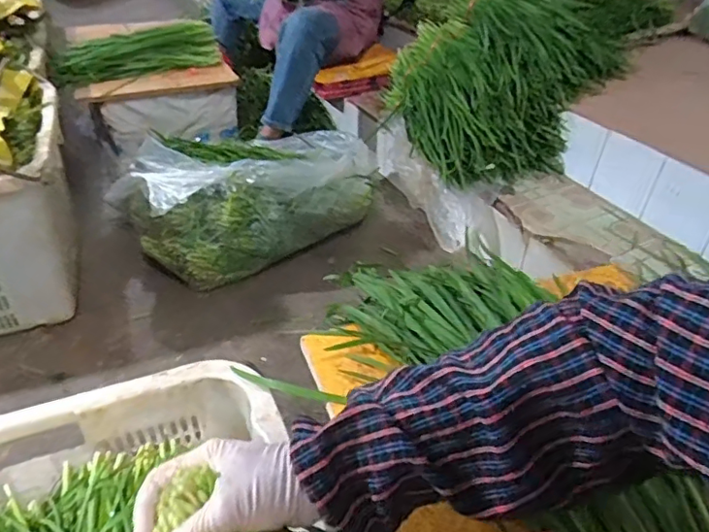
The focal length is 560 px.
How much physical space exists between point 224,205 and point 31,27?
3.507 ft

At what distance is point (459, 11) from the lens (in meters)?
1.745

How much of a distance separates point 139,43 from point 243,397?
55.38 inches

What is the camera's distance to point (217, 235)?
47.30 inches

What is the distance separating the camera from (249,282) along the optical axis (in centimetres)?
132.2

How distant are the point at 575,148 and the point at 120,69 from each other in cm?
129.6

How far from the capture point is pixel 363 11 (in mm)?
1881

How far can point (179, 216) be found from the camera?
1.206m

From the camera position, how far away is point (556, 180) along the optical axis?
145.3cm

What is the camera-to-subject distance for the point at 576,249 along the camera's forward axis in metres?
1.203

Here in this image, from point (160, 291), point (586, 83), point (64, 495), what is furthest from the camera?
point (586, 83)

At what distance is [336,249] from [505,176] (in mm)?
471

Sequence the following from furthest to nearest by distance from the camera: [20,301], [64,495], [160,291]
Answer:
[160,291] → [20,301] → [64,495]

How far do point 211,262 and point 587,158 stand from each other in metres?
1.002

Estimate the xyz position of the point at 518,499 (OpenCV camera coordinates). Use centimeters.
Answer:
(9.6, 13.7, 32.5)

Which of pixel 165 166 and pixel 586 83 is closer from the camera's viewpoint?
pixel 165 166

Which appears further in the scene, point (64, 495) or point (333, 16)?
point (333, 16)

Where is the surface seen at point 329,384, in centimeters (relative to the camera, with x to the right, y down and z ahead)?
(-2.5, 11.8, 56.1)

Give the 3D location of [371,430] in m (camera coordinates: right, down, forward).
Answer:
(0.011, 0.099, 0.337)

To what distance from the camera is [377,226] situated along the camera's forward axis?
60.35 inches

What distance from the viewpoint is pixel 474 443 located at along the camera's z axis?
331mm

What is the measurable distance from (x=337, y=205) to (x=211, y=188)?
1.065ft

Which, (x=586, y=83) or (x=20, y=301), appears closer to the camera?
(x=20, y=301)
